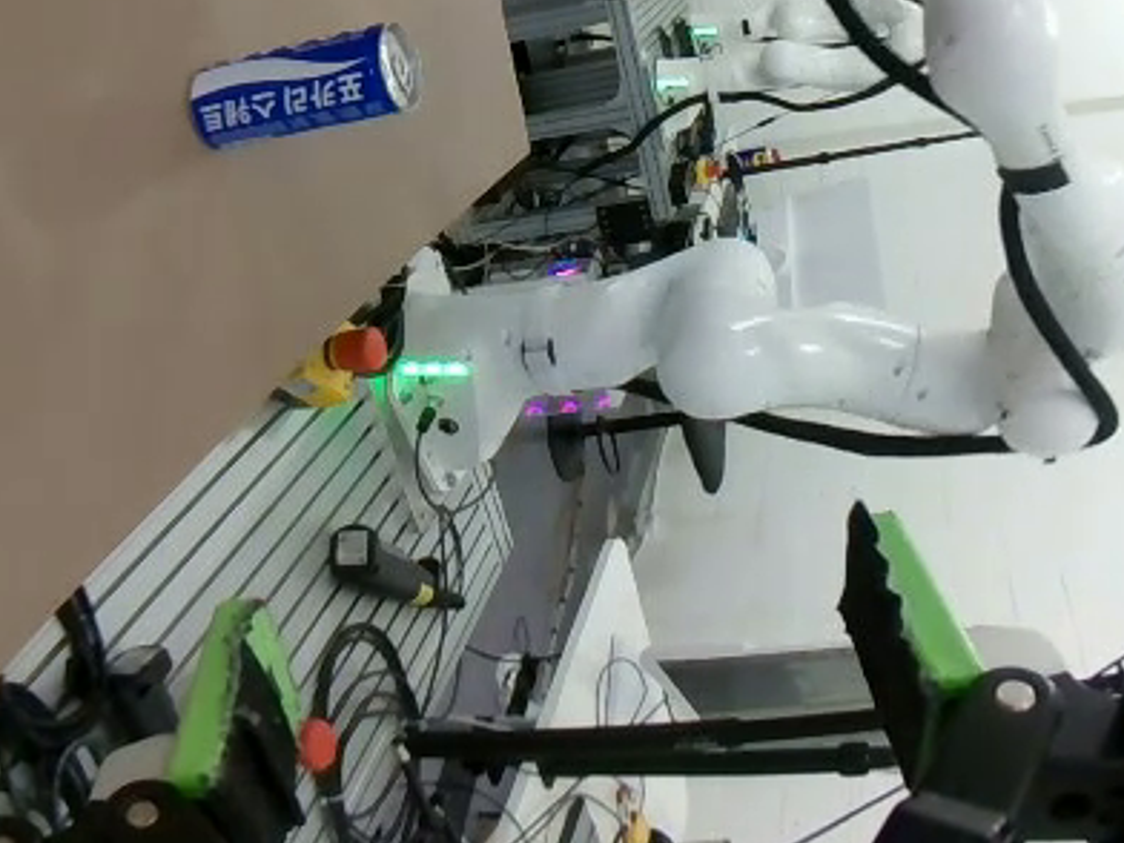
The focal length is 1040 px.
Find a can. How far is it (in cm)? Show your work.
Pixel: (354, 75)
Opposite edges: (297, 46), (313, 128)
Apparent size = √((313 − 297)² + (128 − 46)²) = 84 px
Physical size ≈ 4.8 cm
Depth = focal length × physical size / apparent size = 1040 × 4.8 / 84 = 59.4 cm
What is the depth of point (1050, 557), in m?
3.187
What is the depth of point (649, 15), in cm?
278.3
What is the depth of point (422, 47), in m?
0.928
